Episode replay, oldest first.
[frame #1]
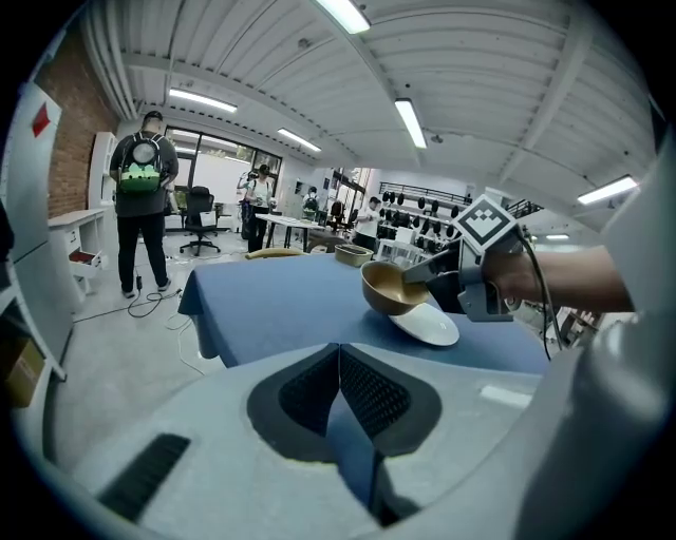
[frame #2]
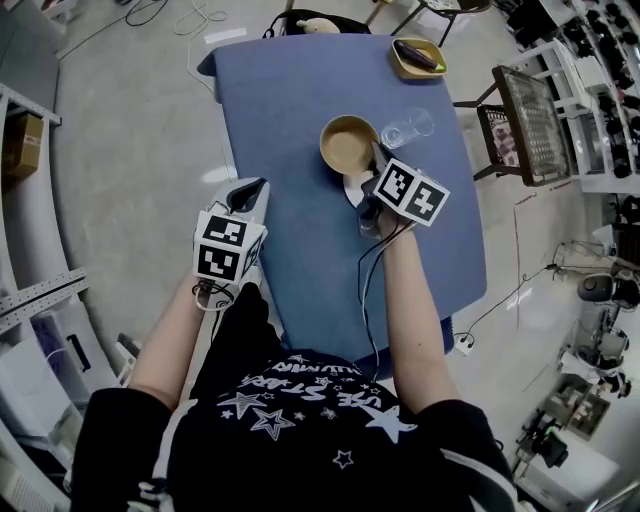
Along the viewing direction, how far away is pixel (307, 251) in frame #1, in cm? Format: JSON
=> {"result_cm": 197}
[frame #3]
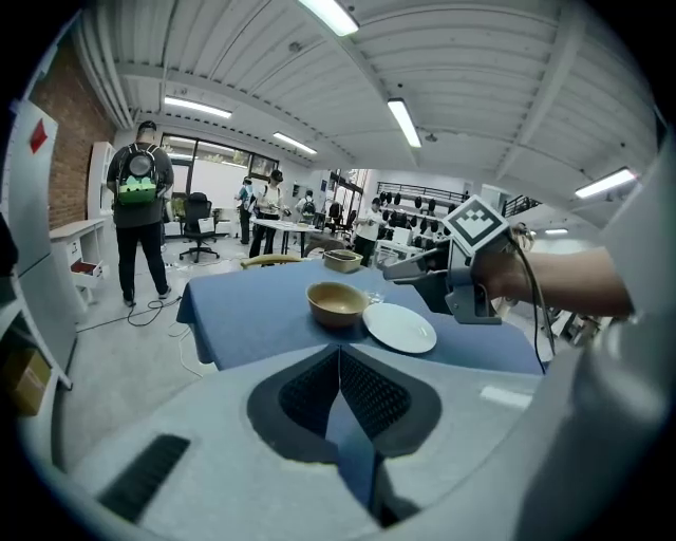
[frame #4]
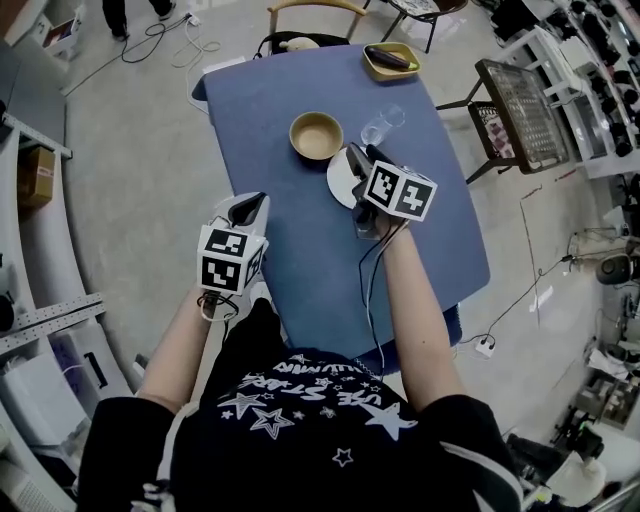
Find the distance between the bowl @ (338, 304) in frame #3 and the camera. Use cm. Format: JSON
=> {"result_cm": 33}
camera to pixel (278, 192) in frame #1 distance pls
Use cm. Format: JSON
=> {"result_cm": 459}
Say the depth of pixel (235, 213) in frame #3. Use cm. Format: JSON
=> {"result_cm": 410}
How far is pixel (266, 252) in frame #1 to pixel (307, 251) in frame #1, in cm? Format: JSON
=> {"result_cm": 112}
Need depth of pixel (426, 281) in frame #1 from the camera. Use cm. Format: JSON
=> {"result_cm": 24}
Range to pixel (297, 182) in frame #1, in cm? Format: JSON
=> {"result_cm": 472}
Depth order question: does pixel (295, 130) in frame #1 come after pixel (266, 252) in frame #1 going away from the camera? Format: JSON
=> {"result": true}
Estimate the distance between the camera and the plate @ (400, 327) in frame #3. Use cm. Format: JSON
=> {"result_cm": 29}
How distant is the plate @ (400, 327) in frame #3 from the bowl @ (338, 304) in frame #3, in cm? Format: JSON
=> {"result_cm": 14}
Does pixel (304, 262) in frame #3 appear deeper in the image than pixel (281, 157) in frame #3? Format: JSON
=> {"result": false}
